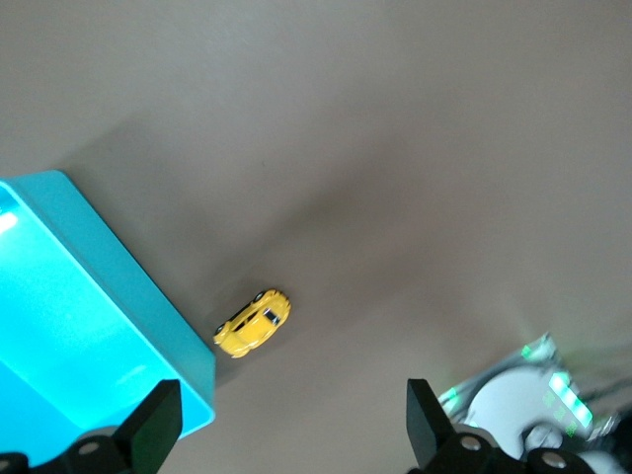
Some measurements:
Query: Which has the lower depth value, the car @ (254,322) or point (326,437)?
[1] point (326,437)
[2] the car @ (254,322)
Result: [2] the car @ (254,322)
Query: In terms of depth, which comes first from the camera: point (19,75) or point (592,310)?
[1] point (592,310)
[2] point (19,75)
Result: [2] point (19,75)
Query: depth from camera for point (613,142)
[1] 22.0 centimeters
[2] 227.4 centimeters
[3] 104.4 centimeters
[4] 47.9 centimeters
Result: [4] 47.9 centimeters
